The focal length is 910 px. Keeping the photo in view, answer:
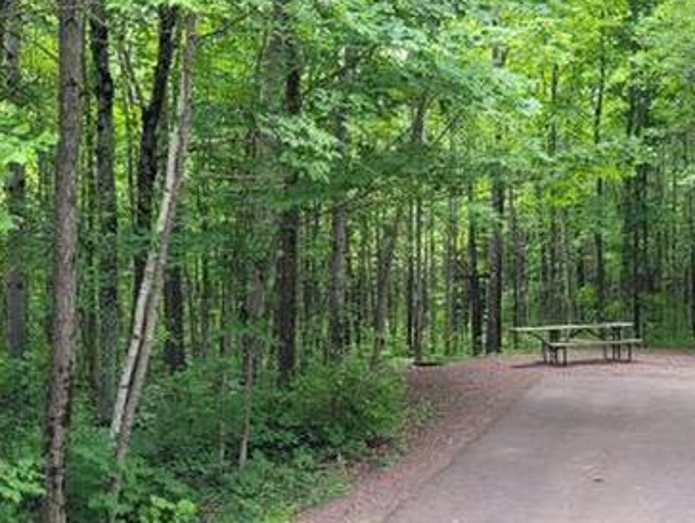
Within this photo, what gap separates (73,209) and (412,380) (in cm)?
978

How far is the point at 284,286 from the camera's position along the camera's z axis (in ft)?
42.2

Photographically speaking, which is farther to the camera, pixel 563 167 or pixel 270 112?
pixel 563 167

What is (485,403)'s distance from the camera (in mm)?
13878

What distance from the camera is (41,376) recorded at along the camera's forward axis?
48.2ft

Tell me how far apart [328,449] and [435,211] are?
35.9 feet

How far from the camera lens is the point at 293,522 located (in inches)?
329

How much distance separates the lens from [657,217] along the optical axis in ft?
91.2

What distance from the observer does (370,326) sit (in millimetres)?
28005

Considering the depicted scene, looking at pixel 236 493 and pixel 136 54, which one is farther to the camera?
pixel 136 54

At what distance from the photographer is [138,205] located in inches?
412

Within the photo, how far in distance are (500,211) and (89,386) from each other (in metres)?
11.6

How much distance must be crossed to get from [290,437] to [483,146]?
7.10 meters

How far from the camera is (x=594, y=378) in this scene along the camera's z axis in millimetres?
16509

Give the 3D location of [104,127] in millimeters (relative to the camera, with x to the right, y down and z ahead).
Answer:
(-2660, -1457, 10028)

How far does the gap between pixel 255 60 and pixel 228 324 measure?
341 cm

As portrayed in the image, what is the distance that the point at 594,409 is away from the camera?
516 inches

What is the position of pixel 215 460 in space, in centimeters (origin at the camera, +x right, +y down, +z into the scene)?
(-152, 229, 1031)

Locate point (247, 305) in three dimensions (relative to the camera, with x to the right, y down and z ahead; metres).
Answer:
(-1.16, 0.52, 10.58)

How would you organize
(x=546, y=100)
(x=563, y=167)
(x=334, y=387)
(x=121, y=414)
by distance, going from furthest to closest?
(x=546, y=100), (x=563, y=167), (x=334, y=387), (x=121, y=414)

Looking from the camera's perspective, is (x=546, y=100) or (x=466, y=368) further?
(x=546, y=100)

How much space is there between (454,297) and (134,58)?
20200 millimetres

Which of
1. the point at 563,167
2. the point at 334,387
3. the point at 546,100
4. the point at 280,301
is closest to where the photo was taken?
the point at 334,387
